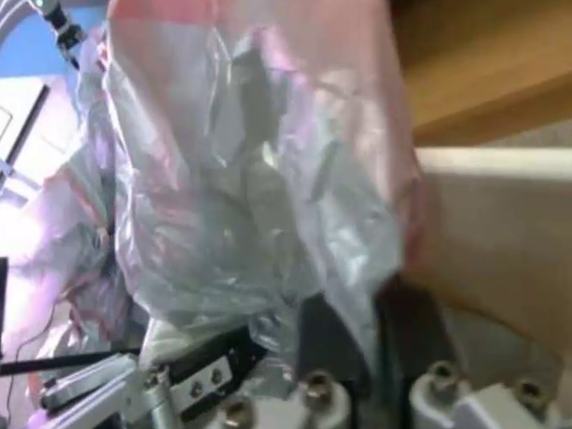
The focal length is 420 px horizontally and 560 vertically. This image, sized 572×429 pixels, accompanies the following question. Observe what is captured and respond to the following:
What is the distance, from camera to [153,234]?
0.166m

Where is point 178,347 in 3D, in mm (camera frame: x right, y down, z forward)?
(-48, 45, 191)

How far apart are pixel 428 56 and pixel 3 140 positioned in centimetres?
430.8

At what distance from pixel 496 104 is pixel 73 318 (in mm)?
823

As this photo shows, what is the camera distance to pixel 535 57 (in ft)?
1.403

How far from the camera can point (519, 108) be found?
46.8 cm

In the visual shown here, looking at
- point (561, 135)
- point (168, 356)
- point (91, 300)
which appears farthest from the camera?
point (91, 300)

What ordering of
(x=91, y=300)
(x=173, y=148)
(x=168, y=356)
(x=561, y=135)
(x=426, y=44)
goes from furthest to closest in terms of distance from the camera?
(x=91, y=300)
(x=426, y=44)
(x=561, y=135)
(x=168, y=356)
(x=173, y=148)

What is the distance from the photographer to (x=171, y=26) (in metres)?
0.153

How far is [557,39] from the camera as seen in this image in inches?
16.31

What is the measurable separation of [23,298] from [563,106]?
3.005 feet

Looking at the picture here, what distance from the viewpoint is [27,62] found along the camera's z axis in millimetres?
3933

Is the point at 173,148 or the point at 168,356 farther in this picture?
the point at 168,356

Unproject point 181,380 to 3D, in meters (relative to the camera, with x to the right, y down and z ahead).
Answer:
(-0.045, 0.055, 0.187)

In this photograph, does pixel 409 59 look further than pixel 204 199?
Yes

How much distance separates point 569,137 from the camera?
44.0cm

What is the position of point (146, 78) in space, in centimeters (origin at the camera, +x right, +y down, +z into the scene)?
(-4.8, -3.6, 15.5)

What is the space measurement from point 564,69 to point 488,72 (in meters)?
0.085

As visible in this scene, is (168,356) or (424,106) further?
(424,106)

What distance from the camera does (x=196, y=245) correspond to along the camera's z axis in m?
0.162

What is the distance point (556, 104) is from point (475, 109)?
0.086 metres

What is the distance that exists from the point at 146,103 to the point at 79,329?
2.752 feet

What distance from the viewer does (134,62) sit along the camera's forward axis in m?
0.156
